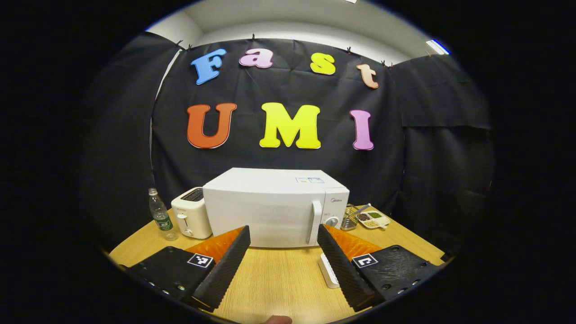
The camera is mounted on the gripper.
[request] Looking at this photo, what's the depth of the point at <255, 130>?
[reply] 737 mm
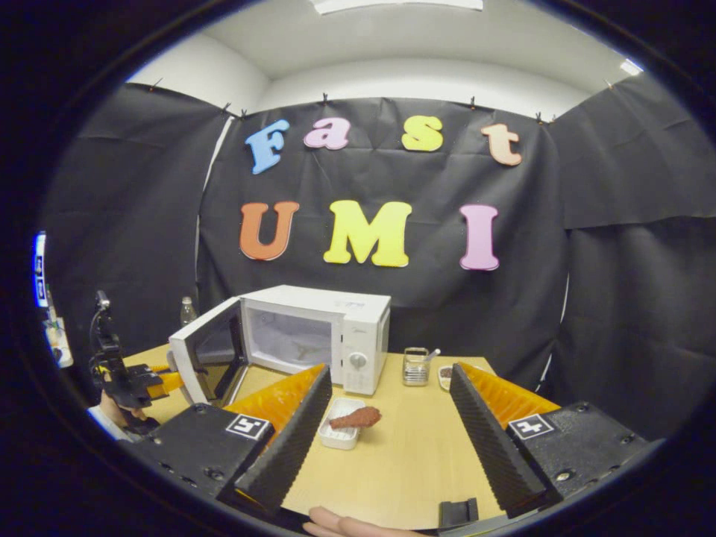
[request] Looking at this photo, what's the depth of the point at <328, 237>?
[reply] 1023 mm
